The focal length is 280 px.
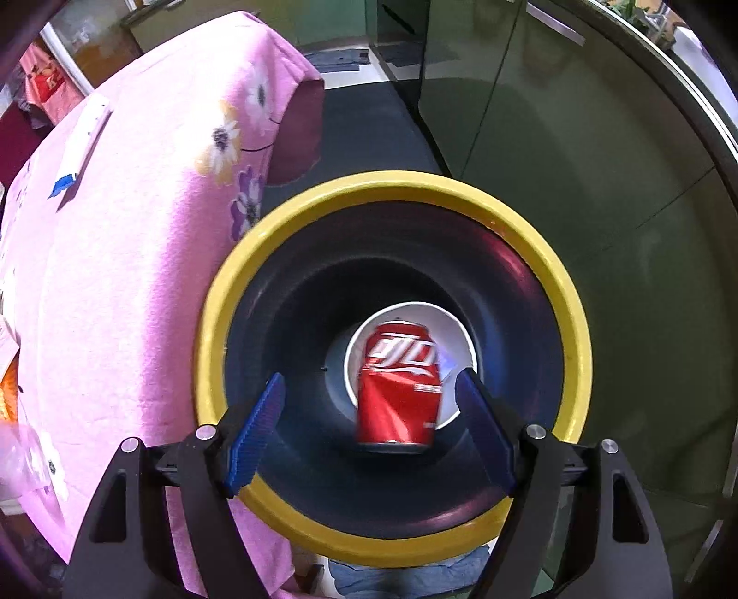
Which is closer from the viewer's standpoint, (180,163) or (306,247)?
(180,163)

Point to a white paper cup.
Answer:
(455, 330)

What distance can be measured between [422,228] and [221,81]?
0.183m

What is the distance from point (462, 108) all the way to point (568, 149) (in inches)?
15.72

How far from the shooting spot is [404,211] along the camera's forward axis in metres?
0.172

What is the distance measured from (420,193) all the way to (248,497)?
0.664 ft

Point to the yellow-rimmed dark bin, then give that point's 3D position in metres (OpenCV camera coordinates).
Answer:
(567, 303), at (0.119, 0.000, 0.139)

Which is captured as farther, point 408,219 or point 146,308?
point 408,219

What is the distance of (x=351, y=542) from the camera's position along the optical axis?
11.9 centimetres

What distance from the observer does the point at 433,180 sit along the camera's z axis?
157 mm

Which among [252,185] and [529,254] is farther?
[252,185]

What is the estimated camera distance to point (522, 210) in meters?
0.511

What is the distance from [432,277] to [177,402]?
0.596 ft

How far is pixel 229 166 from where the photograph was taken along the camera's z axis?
154 millimetres

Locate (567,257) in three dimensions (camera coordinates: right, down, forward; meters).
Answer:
(0.351, -0.082, 0.404)

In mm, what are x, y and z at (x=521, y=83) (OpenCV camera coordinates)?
(280, -400, 339)

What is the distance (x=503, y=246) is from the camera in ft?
0.542

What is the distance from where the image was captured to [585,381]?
0.412ft

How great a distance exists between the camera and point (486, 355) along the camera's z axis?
19.7 centimetres

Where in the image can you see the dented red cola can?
(398, 390)
